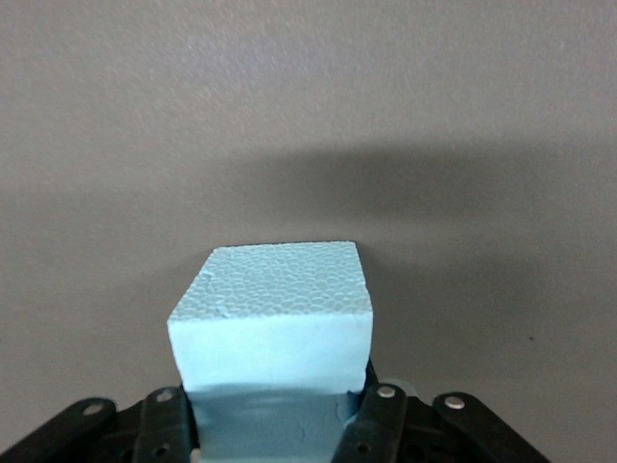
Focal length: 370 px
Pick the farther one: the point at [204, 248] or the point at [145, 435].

The point at [204, 248].

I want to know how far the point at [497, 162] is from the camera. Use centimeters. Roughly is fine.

14 centimetres.

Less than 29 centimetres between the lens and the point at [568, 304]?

Yes.

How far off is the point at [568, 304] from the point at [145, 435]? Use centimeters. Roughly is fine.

17 centimetres.

